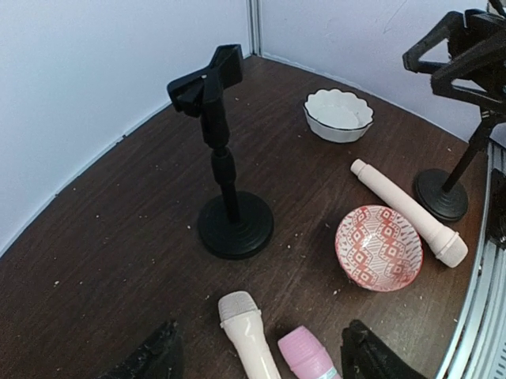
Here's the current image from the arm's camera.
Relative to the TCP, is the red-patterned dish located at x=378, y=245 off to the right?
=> yes
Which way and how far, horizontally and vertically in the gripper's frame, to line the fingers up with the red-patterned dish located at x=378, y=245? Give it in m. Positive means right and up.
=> [0.163, -0.116]
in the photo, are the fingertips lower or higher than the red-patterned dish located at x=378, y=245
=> lower
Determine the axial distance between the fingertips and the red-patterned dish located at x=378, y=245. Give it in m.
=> 0.226
